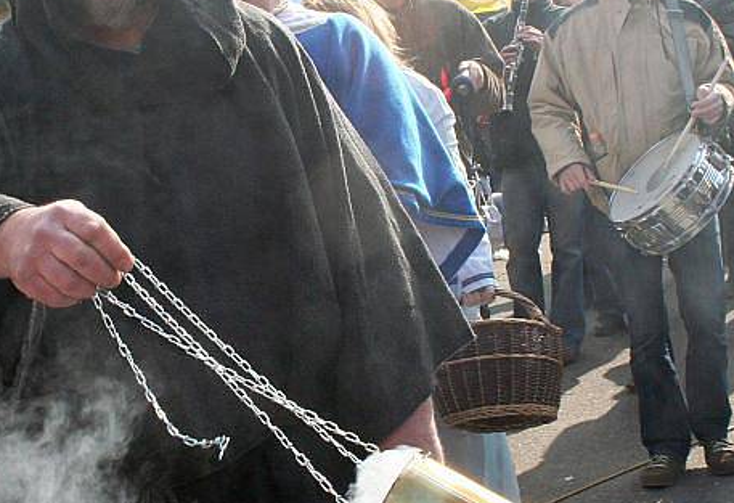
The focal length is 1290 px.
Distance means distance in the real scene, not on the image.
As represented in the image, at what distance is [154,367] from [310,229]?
35 cm

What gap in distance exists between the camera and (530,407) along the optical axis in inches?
145

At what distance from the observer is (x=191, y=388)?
6.70 ft

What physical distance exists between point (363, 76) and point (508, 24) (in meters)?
4.97

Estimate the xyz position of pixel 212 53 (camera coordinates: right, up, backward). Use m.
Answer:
(-0.26, 0.33, -2.12)

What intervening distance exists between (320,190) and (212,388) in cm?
40

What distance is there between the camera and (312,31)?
3.25m

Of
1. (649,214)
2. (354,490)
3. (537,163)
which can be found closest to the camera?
(354,490)

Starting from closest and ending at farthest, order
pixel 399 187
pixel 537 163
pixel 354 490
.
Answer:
pixel 354 490 → pixel 399 187 → pixel 537 163

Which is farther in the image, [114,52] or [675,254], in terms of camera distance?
[675,254]

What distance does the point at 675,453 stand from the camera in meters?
5.19

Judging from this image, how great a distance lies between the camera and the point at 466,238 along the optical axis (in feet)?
11.1

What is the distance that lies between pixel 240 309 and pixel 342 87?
1.23 meters

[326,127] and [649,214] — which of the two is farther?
[649,214]

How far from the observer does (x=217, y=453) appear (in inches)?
80.1

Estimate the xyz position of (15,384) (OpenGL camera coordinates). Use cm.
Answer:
(-56, -21, -200)

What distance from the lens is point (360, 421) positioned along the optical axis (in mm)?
2235

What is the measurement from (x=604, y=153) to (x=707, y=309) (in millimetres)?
727

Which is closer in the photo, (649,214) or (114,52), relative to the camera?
(114,52)

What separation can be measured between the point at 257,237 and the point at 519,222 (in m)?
5.32

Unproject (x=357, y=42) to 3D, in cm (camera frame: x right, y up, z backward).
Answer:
(-2, 52, -322)

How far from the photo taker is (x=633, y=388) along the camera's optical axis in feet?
21.7

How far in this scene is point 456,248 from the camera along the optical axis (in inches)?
133
